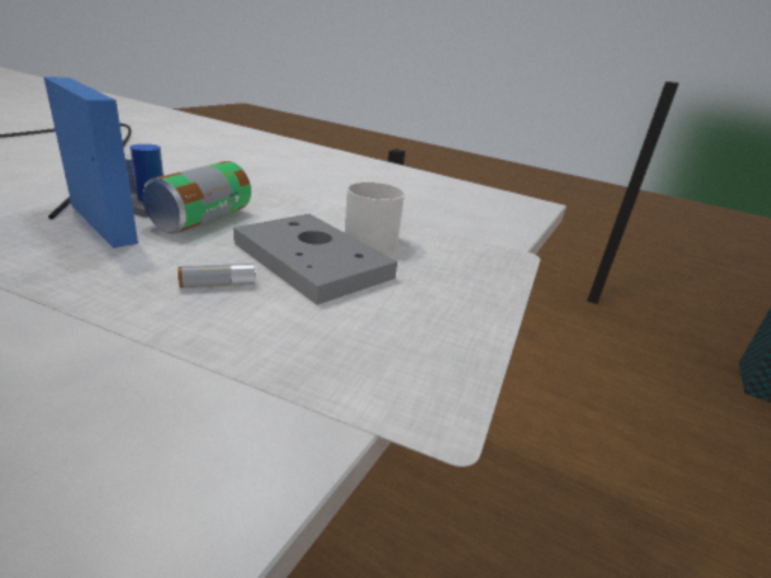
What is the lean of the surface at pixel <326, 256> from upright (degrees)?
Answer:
90°
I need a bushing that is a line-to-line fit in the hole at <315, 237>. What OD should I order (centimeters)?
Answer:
4.0 cm
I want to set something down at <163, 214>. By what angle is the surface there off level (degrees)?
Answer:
90°
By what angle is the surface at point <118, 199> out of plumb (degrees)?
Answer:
0°
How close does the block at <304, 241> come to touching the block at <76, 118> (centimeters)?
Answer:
10.2 cm
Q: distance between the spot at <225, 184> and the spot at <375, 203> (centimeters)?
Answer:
19.4 cm
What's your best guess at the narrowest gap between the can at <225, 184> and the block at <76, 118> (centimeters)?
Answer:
2.4 cm
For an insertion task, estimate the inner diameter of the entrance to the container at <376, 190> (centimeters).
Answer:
6.8 cm
